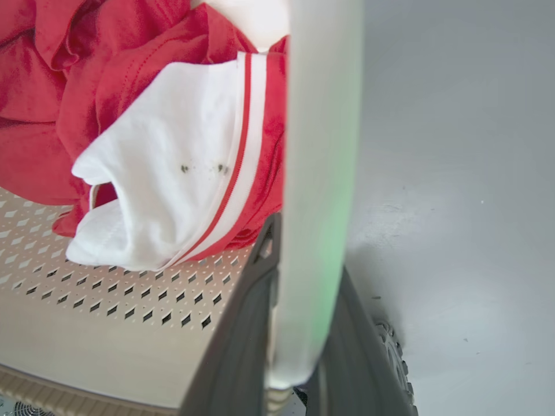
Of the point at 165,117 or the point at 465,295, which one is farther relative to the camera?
the point at 465,295

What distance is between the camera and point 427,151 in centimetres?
31.8

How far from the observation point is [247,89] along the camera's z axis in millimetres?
173

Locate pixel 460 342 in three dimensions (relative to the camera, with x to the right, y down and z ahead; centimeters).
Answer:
(28.1, 20.8, 42.4)

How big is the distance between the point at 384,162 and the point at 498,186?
131 millimetres

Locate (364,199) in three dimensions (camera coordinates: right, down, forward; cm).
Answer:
(11.1, -1.2, 36.4)

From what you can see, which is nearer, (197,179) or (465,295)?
(197,179)

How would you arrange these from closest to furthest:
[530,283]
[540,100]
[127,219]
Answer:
[127,219]
[540,100]
[530,283]

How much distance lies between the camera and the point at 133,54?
0.571 feet

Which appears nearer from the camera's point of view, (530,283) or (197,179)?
(197,179)

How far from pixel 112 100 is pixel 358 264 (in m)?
0.36

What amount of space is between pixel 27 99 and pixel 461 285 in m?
0.50

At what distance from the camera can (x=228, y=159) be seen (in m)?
0.18

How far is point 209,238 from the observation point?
0.19 meters

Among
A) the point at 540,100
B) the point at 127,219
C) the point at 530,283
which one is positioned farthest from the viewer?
the point at 530,283

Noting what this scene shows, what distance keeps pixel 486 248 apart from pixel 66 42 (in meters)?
0.46

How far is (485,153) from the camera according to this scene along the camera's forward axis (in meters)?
0.30

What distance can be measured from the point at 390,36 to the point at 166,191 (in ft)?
0.87

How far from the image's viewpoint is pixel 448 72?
0.28 m

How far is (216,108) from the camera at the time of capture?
17.5 centimetres

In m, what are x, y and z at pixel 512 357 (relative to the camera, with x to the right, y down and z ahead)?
(0.361, 0.231, 0.414)

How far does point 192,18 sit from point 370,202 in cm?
27.7

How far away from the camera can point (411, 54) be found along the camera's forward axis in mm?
282
